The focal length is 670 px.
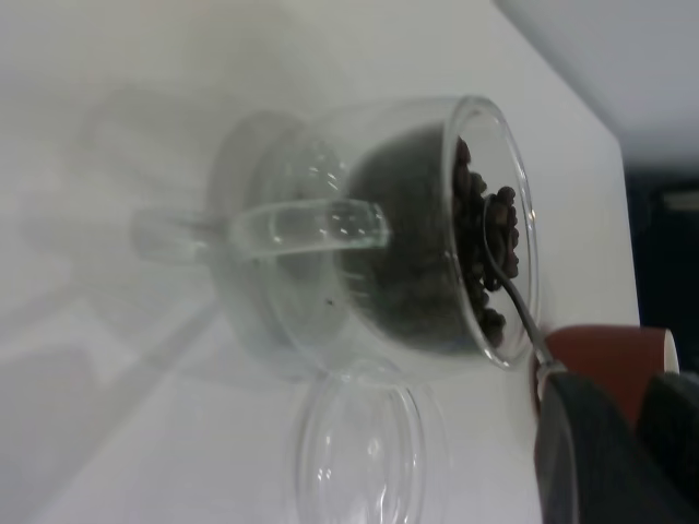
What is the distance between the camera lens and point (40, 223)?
17.2cm

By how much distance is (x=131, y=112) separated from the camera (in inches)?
7.91

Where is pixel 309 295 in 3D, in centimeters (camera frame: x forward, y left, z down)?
(26.0, 1.8, 1.0)

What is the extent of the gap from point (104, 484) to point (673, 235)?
1237 mm

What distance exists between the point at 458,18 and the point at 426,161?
0.951 ft

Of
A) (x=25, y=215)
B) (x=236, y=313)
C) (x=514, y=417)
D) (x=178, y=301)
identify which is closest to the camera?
(x=25, y=215)

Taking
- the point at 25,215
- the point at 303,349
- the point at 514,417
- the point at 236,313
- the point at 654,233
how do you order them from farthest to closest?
the point at 654,233 > the point at 514,417 > the point at 303,349 > the point at 236,313 > the point at 25,215

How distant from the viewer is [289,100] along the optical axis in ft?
0.89

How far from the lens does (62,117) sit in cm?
18.0

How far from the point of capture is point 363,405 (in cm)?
29.0

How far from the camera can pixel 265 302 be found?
242 millimetres

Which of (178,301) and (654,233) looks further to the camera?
(654,233)

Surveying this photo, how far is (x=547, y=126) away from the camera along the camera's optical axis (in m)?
0.62

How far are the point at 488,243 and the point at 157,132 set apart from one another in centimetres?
11.3

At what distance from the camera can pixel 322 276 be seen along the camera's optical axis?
268 millimetres

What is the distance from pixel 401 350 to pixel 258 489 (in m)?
0.07

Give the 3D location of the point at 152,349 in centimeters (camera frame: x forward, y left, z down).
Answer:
(19.8, 6.0, 2.4)

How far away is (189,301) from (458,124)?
10.1 centimetres

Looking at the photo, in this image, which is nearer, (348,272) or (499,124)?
(348,272)

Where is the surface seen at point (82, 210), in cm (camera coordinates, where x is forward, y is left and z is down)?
(18.2, 7.4, -1.6)

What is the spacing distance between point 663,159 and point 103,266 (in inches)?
41.06

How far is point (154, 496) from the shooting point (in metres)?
0.19

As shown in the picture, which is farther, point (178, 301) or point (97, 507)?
point (178, 301)
